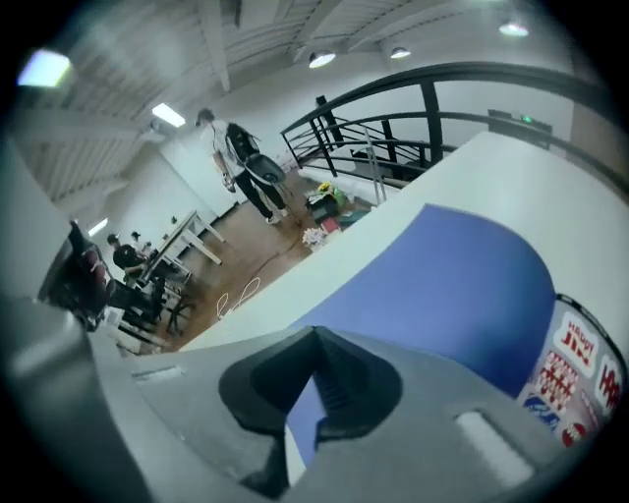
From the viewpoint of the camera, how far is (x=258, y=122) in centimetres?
292.5

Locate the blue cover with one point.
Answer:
(443, 286)

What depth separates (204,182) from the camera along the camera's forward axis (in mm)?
3212

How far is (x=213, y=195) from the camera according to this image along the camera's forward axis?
351.3cm

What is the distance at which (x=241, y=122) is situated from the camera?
2.775m

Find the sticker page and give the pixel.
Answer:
[576, 373]

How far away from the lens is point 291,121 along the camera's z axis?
10.328 ft

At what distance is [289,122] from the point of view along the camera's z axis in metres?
3.152

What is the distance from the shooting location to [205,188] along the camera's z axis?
3.311m

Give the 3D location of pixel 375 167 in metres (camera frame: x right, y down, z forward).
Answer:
(0.344, -0.494, 0.759)

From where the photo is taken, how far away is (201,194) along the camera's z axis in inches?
131.95

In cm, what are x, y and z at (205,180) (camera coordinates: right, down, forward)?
(-294.1, -193.2, 319.5)
